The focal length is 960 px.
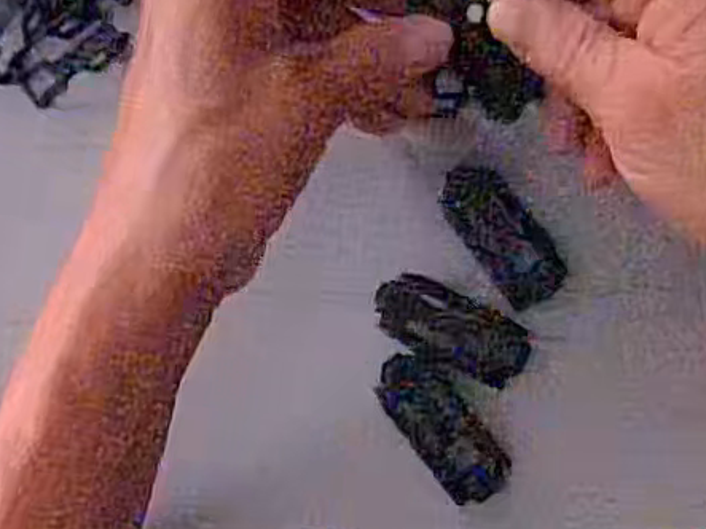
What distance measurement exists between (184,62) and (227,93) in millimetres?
14

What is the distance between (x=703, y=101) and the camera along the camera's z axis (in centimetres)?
22.6

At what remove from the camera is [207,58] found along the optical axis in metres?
0.23

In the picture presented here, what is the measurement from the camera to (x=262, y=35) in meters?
0.24

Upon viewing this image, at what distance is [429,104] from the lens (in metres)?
0.31

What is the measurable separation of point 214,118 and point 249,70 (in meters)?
0.01

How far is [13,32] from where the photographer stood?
13.21 inches

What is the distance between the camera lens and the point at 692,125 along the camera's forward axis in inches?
8.99

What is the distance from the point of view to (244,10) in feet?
0.78

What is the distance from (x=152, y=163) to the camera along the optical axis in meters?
0.23

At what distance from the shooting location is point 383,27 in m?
0.26

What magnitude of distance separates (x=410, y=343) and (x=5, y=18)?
0.18 m

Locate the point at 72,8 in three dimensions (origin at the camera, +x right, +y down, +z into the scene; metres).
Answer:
(-0.100, -0.092, 0.339)

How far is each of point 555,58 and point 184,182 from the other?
0.10 metres

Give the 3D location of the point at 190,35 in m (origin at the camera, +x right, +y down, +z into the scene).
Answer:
(-0.041, -0.057, 0.236)

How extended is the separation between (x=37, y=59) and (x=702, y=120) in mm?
230

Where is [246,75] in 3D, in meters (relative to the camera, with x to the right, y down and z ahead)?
(-0.027, -0.047, 0.235)
